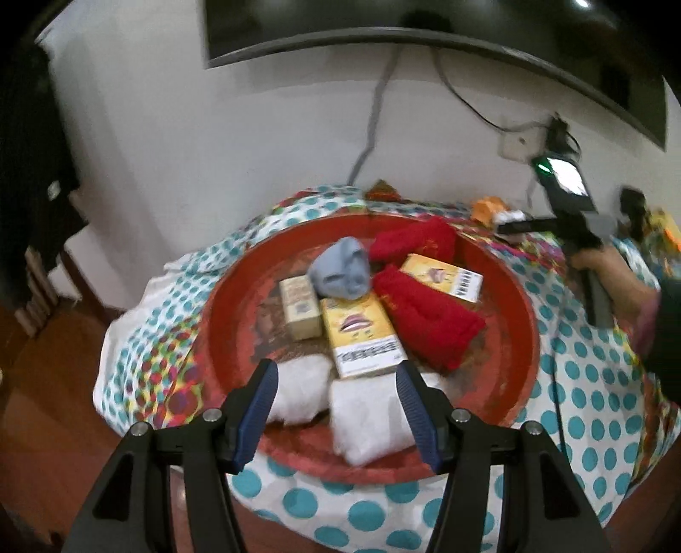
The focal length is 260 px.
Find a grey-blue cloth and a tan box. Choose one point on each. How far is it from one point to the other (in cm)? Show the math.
Grey-blue cloth: at (339, 273), depth ~ 21.4 cm
Tan box: at (299, 298), depth ~ 24.6 cm
Gap in the image plane ~ 4.3 cm
Depth gap = 24.6 - 21.4 = 3.2 cm
Straight-line distance = sqrt(gap in the image plane**2 + depth gap**2) = sqrt(4.3**2 + 3.2**2) = 5.4 cm
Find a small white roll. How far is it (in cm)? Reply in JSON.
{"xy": [301, 396], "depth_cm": 16.8}
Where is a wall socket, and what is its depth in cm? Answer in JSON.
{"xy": [516, 146], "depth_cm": 34.7}
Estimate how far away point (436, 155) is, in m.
0.41
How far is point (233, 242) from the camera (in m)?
0.57
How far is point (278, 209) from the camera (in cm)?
43.5
